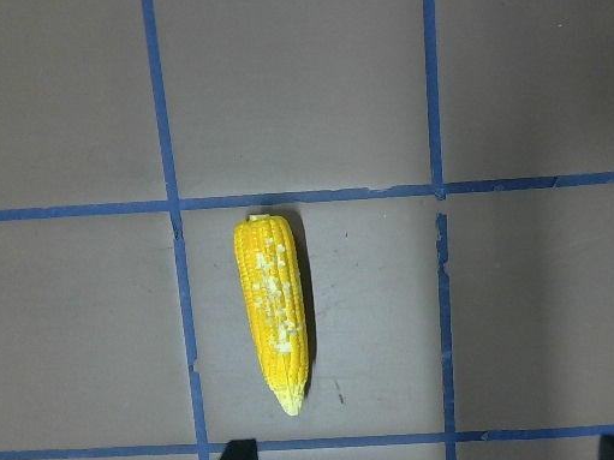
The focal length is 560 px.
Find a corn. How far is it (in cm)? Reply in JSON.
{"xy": [263, 243], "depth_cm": 46.1}
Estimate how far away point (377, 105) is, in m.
0.478
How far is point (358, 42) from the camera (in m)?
0.467
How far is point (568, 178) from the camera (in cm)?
48.8
